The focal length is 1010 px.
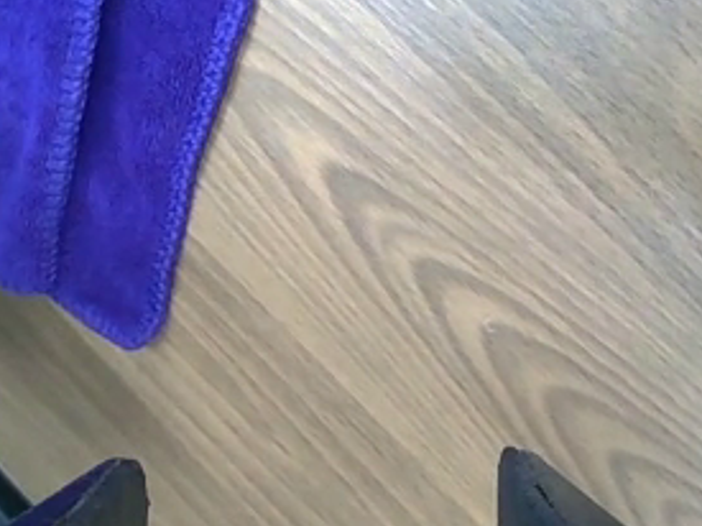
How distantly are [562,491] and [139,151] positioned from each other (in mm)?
160

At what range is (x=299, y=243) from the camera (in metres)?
0.242

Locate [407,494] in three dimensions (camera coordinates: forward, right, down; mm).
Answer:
(253, 14, 59)

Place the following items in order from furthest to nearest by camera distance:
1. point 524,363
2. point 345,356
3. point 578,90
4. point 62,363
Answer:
point 62,363 > point 345,356 > point 524,363 > point 578,90

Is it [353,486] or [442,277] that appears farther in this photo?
[353,486]

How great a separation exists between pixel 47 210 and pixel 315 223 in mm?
76

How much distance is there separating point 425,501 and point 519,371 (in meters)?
0.049

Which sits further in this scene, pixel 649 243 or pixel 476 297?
pixel 476 297

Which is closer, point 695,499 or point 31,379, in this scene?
point 695,499

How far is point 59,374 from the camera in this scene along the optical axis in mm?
309

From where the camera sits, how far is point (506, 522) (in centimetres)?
13.8

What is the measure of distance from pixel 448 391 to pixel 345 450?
3.8 centimetres

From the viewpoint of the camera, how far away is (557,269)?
0.688 ft

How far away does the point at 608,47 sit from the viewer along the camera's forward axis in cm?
18.9

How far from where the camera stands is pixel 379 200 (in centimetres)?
22.6

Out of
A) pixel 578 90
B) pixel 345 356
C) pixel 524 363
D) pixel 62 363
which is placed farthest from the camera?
pixel 62 363

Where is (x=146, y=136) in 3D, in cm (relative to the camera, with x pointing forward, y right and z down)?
(24.8, -4.9, -3.0)

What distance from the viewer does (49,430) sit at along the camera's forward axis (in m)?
0.322

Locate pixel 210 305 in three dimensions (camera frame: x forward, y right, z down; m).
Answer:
(0.265, -0.037, 0.011)

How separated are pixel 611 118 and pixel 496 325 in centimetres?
5.3

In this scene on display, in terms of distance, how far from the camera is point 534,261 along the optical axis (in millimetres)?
212

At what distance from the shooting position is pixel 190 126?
0.241 meters

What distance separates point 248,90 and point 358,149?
3.0 cm
